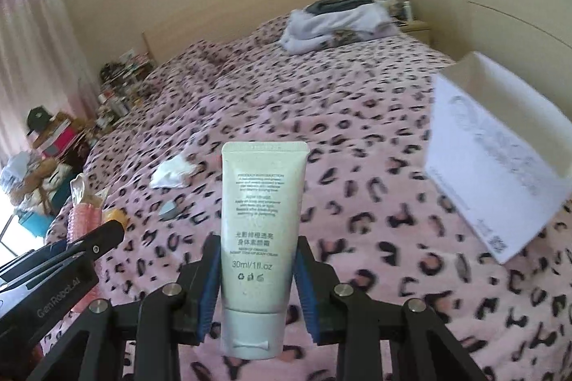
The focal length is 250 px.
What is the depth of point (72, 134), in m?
1.29
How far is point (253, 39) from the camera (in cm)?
116.4
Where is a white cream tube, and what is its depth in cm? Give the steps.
Location: (262, 174)
Edge pixels: (221, 250), (295, 251)
Size in pixels = √((295 - 221)² + (251 - 250)²) = 74 px
Actual size ≈ 3.3 cm
Depth = focal length × actual size / size in pixels = 250 × 3.3 / 74 = 11.1 cm
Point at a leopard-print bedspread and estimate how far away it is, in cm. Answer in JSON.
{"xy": [375, 218], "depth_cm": 31.5}
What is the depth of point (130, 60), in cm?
174.7
